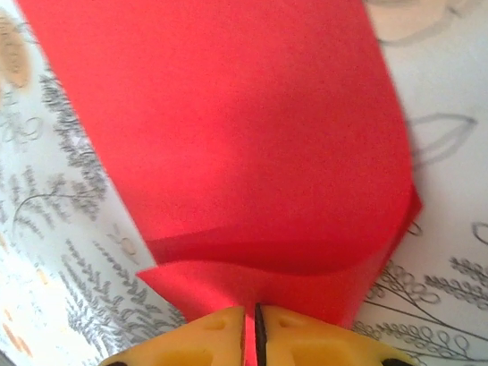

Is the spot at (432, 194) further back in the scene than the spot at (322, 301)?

nope

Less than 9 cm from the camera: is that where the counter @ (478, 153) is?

yep

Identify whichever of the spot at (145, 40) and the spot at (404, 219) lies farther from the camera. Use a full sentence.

Of the spot at (145, 40) and the spot at (404, 219), the more remote from the camera is the spot at (145, 40).

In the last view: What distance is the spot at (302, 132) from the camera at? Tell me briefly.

The spot at (302, 132) is at a depth of 7.2 cm.

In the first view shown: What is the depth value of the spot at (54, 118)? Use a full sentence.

The photo places the spot at (54, 118) at a depth of 13.7 cm.

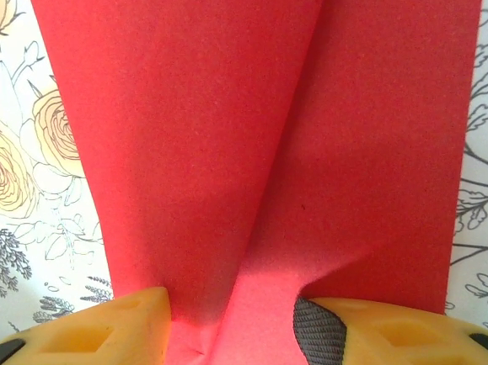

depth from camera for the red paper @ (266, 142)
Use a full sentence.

Along the camera's viewing axis, the red paper @ (266, 142) is 6.4 cm out.

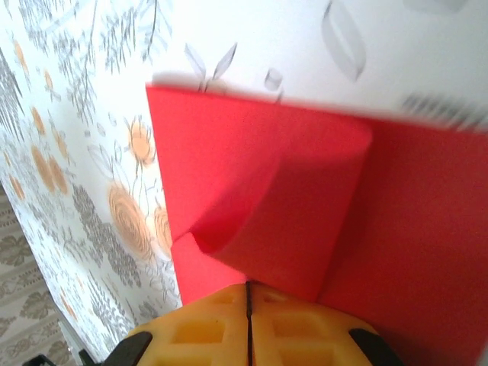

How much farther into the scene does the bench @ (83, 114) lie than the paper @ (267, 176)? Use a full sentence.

Along the optical axis, the bench @ (83, 114) is offset behind the paper @ (267, 176) by 6.8 cm.

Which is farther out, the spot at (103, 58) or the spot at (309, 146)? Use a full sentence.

Looking at the spot at (103, 58) and the spot at (309, 146), the one further back is the spot at (103, 58).

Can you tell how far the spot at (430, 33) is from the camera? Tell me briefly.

The spot at (430, 33) is at a depth of 4.1 cm.

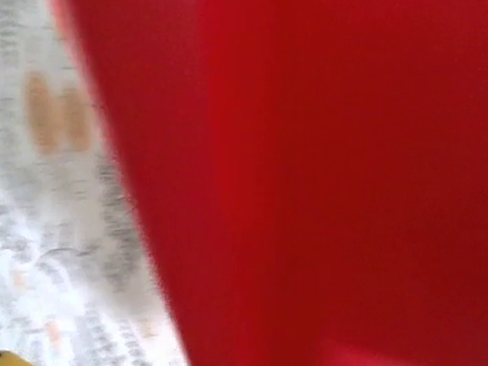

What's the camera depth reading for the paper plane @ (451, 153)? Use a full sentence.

The photo places the paper plane @ (451, 153) at a depth of 9.2 cm.

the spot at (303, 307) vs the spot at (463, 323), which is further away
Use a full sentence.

Comparing the spot at (463, 323) and the spot at (303, 307), the more distant object is the spot at (303, 307).

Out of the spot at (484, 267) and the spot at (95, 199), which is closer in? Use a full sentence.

In this photo, of the spot at (484, 267) and the spot at (95, 199), the one closer to the camera is the spot at (484, 267).

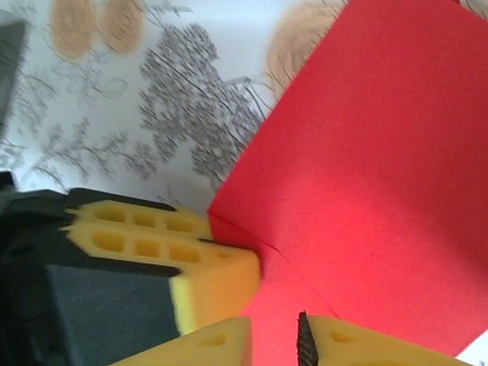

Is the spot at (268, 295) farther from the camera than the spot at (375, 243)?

yep

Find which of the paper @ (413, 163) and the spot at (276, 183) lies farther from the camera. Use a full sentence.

Of the paper @ (413, 163) and the spot at (276, 183), the camera is farther from the spot at (276, 183).

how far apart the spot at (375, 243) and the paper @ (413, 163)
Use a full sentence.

The actual distance between the spot at (375, 243) and the paper @ (413, 163) is close to 2.8 cm.

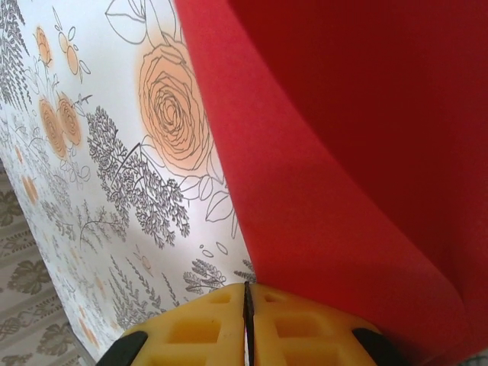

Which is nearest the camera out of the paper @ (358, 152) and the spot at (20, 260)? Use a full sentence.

Of the paper @ (358, 152) and the spot at (20, 260), nearest the camera position is the paper @ (358, 152).

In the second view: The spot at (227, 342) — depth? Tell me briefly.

The depth of the spot at (227, 342) is 9.3 cm.

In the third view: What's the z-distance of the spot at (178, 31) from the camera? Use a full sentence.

The spot at (178, 31) lies at roughly 7.6 cm from the camera.

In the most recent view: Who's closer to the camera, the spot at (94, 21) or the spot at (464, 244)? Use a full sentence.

In the depth comparison of the spot at (94, 21) and the spot at (464, 244), the closer one is the spot at (464, 244).

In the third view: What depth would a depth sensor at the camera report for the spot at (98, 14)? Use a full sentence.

Measured from the camera, the spot at (98, 14) is 10.0 cm away.

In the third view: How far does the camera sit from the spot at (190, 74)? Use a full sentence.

The spot at (190, 74) lies at roughly 7.9 cm from the camera.

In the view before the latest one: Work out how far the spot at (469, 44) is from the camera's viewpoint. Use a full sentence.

The z-distance from the camera to the spot at (469, 44) is 10.8 cm.

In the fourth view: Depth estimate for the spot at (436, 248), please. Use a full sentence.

The z-distance from the camera to the spot at (436, 248) is 9.7 cm.

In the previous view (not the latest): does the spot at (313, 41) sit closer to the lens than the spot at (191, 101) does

yep

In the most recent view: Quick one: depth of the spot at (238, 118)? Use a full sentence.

Looking through the camera, the spot at (238, 118) is about 7.1 cm away.

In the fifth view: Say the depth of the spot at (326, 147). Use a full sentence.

The distance from the camera to the spot at (326, 147) is 13.9 cm.

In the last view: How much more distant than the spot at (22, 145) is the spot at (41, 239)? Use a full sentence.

From the viewpoint, the spot at (41, 239) is farther than the spot at (22, 145) by approximately 12.7 cm.

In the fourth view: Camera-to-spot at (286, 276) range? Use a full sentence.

From where the picture was taken, the spot at (286, 276) is about 12.0 cm away.

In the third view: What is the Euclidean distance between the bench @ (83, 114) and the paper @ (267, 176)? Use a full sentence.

The direct distance between the bench @ (83, 114) and the paper @ (267, 176) works out to 11.0 cm.

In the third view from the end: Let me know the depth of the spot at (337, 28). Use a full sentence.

The distance from the camera to the spot at (337, 28) is 10.3 cm.

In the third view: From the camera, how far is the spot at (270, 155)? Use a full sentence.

Along the camera's viewing axis, the spot at (270, 155) is 6.9 cm out.

